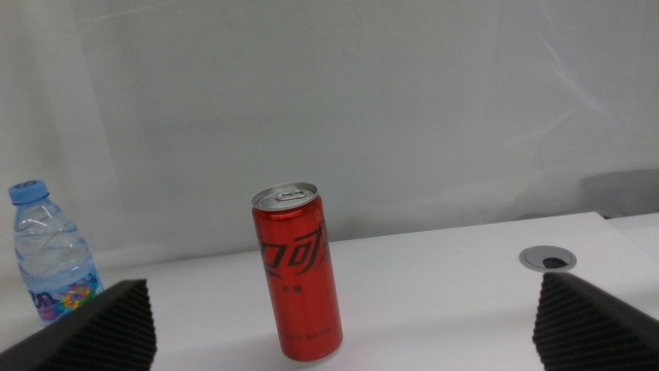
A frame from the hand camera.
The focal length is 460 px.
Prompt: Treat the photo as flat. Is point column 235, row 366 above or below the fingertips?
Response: Point column 235, row 366 appears below the fingertips in the photo.

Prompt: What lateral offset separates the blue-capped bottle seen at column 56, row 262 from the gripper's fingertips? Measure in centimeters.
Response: About 27.2 centimeters to the left.

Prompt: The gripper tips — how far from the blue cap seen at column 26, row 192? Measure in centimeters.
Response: My estimate: 43.0 centimeters.

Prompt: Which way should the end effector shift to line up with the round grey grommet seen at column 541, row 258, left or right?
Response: That's right.

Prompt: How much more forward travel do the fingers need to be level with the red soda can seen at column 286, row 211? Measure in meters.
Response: It's 0.217 meters.

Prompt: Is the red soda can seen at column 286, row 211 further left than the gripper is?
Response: Yes

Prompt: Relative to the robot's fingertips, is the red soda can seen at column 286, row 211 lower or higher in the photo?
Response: The red soda can seen at column 286, row 211 is higher in the photo.

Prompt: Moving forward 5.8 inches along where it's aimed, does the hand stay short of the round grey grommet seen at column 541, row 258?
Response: Yes

